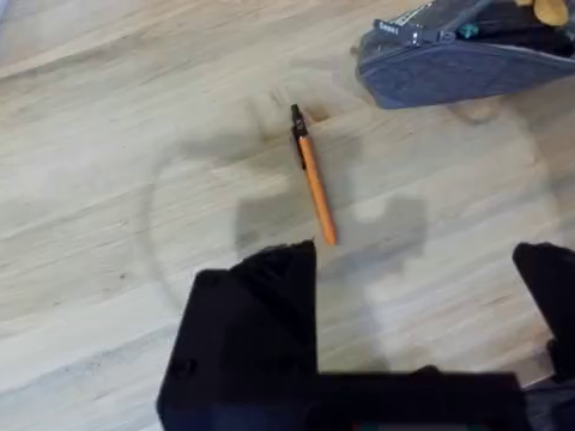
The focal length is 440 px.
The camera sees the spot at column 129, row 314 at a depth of 45 centimetres.
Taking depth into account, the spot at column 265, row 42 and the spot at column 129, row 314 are 30 centimetres apart.
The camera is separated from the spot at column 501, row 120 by 45 centimetres.
